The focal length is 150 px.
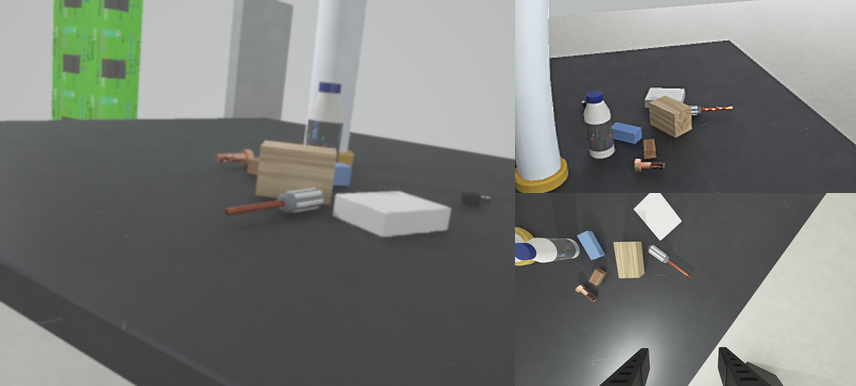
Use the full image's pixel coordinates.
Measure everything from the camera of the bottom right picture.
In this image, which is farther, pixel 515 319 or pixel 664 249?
pixel 515 319

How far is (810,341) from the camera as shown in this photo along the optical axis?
4.561 feet

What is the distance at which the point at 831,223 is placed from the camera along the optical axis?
3.595ft

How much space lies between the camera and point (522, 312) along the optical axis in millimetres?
436

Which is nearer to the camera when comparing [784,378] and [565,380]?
[565,380]

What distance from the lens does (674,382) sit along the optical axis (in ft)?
1.72

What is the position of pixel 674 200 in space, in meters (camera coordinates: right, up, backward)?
(-0.026, 0.209, -0.361)

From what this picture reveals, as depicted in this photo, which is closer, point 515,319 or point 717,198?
point 717,198

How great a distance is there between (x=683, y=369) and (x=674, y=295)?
0.26m

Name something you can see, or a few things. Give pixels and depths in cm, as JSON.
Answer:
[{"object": "block", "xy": [629, 259], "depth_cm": 34.6}, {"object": "bolt", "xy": [585, 292], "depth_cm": 40.6}, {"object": "box", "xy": [657, 215], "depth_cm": 34.9}, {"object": "bottle", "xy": [546, 249], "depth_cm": 29.8}, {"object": "screwdriver", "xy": [664, 258], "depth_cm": 38.1}]

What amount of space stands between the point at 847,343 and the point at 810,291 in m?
0.68

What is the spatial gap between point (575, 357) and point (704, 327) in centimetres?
41.5

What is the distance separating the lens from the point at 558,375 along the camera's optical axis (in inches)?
19.89

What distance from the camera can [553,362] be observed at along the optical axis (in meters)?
0.49

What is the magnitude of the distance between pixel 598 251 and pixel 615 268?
5.9 centimetres

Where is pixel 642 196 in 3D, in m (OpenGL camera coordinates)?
(-0.100, 0.215, -0.357)

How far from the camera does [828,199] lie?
1049mm

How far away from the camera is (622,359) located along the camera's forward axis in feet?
1.61
